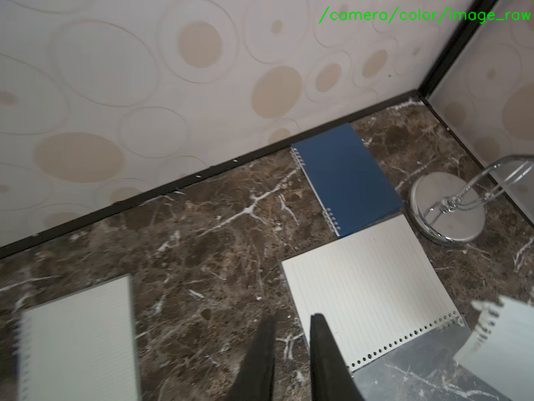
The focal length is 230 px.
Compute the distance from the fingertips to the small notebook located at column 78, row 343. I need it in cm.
42.2

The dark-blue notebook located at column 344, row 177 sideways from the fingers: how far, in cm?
10.8 to the right

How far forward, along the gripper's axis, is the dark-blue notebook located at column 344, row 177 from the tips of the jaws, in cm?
37.0

